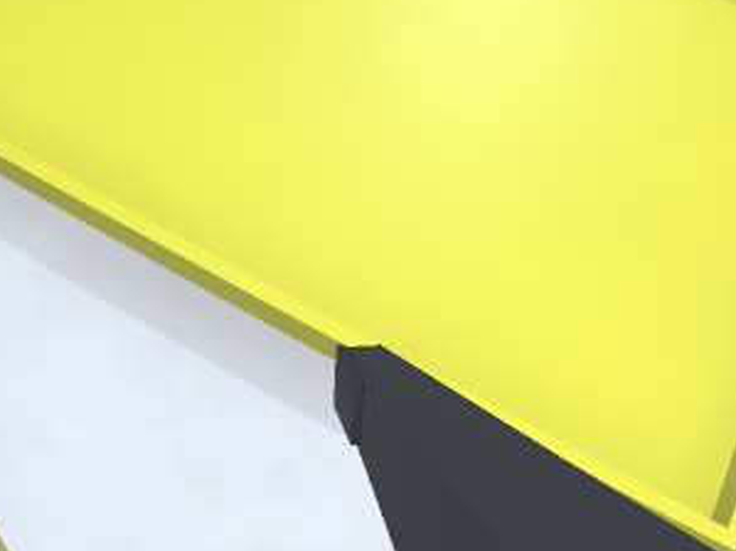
Does the tray near <395, 102> sit beyond the 50 centimeters mark from the camera? True or false? false
Does the spot at <30, 141> sit beyond the 9 centimeters mark from the camera? True or false? true
Does the spot at <161, 121> sit beyond the 10 centimeters mark from the camera? True or false? true
Does the spot at <323, 92> sit beyond the 20 centimeters mark from the camera? True or false? true
Does the spot at <77, 50> sit beyond the 56 centimeters mark from the camera? True or false? false
